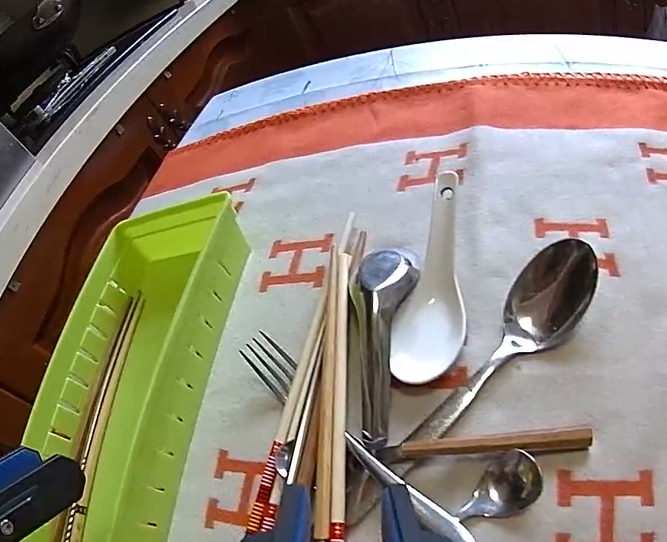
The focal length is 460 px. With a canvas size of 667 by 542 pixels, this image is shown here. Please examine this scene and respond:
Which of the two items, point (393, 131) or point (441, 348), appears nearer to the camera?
point (441, 348)

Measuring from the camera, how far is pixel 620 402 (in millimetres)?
172

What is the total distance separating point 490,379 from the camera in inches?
7.90

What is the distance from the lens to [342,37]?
841 millimetres

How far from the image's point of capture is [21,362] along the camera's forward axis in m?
0.380

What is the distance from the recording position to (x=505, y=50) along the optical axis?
0.409 metres

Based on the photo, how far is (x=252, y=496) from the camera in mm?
206

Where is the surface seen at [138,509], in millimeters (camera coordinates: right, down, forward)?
(-100, 113, 189)

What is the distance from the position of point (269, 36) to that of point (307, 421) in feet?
2.795

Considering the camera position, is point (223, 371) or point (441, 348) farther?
point (223, 371)

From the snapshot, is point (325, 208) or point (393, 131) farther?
point (393, 131)

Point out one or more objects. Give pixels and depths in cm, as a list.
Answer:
- fork (263, 356): 25.9 cm
- white ceramic spoon (429, 328): 22.6 cm
- small spoon (505, 479): 16.2 cm
- lime green tray (223, 254): 29.0 cm
- large metal spoon (548, 298): 20.0 cm

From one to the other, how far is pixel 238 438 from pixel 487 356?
13.8 cm

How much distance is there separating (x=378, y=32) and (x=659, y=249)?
29.89 inches

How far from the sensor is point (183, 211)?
12.57 inches

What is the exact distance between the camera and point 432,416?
0.196m

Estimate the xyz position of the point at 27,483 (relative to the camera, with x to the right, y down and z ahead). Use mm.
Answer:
(-108, 66, 119)

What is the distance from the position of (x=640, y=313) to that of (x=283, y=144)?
317 millimetres
